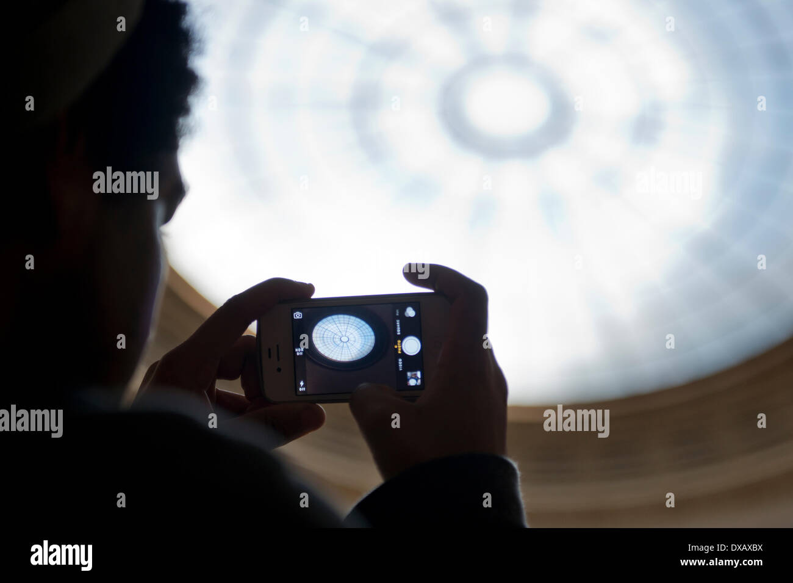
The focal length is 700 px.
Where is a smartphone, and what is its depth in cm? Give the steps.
Position in the image: (349, 345)
Edge pixels: (259, 359), (444, 331)
Size in the image = sqrt((444 - 259)**2 + (359 - 331)**2) = 187 px
Actual size ~ 11.0 cm
Depth = focal length * actual size / size in the image = 700 * 11.0 / 187 = 41.2 cm
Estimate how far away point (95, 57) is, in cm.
33.3
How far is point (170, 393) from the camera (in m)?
0.377
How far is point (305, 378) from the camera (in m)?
0.411
